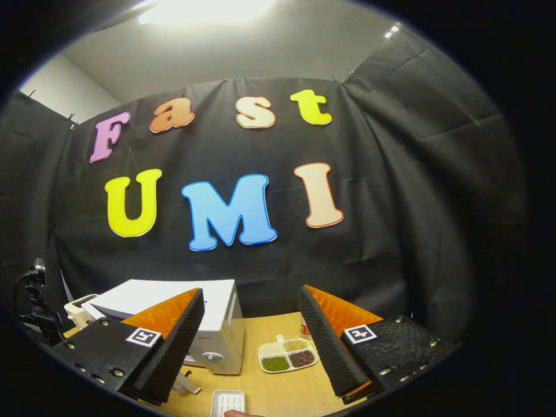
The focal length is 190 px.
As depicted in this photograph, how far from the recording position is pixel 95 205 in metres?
0.530

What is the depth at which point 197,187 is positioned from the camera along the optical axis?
0.666 m

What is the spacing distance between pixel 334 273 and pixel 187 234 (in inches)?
24.42

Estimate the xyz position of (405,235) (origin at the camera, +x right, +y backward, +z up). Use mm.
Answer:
(567, -662, -125)

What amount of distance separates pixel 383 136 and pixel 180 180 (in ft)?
3.053

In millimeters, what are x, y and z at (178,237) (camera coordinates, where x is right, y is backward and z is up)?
(-377, -629, -128)

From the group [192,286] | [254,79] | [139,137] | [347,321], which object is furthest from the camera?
[254,79]

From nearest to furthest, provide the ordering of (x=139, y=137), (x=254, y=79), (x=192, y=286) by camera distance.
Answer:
(x=192, y=286)
(x=139, y=137)
(x=254, y=79)

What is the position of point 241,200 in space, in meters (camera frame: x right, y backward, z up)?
(-0.140, -0.701, 0.037)

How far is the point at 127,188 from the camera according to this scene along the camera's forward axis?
22.98 inches

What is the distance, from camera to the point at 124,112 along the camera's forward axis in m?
0.590

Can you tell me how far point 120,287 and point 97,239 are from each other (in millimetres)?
358

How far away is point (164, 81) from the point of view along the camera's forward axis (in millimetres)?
1217

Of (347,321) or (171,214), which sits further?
(171,214)

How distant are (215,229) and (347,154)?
681 mm

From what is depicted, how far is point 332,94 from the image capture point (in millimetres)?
825

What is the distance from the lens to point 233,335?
32.8cm

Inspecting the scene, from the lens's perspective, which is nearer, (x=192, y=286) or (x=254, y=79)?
(x=192, y=286)

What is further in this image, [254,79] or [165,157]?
[254,79]

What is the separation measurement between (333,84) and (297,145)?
1.970ft

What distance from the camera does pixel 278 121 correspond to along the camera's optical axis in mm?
762

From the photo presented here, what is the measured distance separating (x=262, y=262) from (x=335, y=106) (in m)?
0.931

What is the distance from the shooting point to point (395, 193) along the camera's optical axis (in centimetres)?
70.7
